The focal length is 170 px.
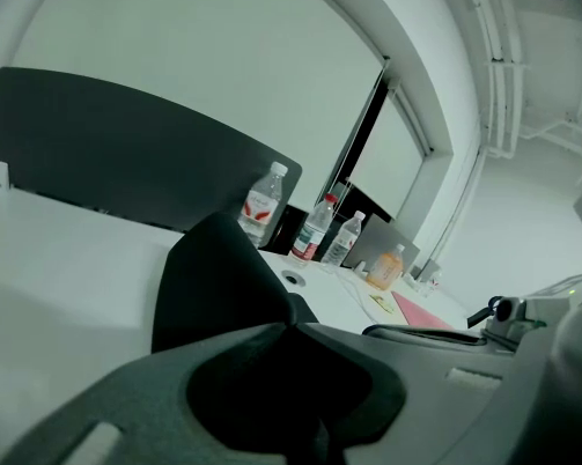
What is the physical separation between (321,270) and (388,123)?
35.39 inches

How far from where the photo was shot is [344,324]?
1.119 ft

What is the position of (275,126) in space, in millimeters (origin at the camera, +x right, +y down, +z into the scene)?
(-49, -352, 532)

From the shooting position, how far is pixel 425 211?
1.107 metres

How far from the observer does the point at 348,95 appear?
596 mm

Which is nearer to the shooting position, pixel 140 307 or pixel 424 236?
pixel 140 307

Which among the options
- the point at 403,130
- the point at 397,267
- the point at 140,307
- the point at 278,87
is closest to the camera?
the point at 140,307

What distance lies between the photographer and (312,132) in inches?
23.72

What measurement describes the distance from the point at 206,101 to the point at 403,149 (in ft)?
3.725

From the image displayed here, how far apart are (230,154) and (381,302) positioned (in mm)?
639

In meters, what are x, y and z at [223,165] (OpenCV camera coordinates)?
(-0.138, -0.138, 0.337)

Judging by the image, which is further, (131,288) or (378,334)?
(131,288)

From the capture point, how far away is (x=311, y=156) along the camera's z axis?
645 mm

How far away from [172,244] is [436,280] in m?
1.392

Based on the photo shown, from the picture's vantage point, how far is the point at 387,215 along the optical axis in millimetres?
1210

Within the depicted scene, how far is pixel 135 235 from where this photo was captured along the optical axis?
27.3 centimetres

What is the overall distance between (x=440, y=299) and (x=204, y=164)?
1.857 meters

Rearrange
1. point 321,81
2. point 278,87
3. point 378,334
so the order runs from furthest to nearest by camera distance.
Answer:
point 321,81 → point 278,87 → point 378,334

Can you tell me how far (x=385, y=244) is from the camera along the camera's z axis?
775mm

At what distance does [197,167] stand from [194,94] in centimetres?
27.6

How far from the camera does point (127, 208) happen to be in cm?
27.8

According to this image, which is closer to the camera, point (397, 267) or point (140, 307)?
point (140, 307)

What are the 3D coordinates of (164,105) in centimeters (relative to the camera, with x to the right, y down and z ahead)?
(-22.5, -23.1, 23.5)
